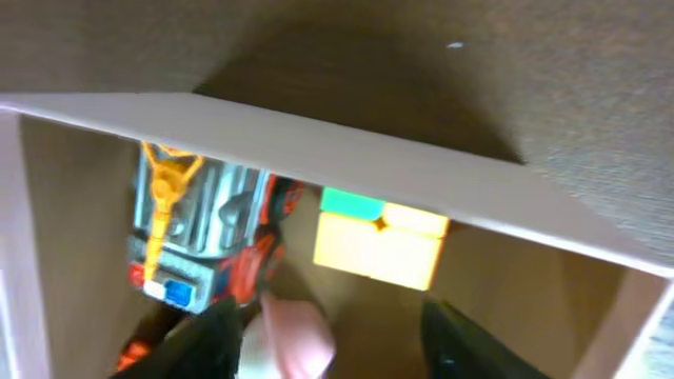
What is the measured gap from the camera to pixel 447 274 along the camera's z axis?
18.9 cm

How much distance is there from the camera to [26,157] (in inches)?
4.49

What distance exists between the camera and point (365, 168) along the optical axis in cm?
9.8

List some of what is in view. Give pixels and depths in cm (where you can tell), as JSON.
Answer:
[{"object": "truck", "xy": [195, 232], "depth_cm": 13.2}, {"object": "box wall", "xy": [421, 174]}]

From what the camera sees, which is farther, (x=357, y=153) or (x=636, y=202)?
(x=636, y=202)

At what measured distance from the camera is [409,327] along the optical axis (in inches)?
8.01

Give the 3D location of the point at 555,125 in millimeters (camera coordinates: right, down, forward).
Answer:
(105, -30, 161)

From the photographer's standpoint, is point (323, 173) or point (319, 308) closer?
point (323, 173)

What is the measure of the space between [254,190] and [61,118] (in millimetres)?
65

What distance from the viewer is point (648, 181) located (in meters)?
0.16

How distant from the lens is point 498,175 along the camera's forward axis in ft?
0.43

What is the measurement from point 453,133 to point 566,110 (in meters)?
0.05

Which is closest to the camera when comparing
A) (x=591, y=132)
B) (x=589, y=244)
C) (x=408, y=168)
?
(x=589, y=244)

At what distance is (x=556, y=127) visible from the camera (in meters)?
0.16

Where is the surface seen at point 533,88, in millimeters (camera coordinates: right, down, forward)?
(93, -46, 158)

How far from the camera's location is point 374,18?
16.4cm

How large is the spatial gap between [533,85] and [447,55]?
0.04 metres

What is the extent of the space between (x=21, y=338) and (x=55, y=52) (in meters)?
0.17
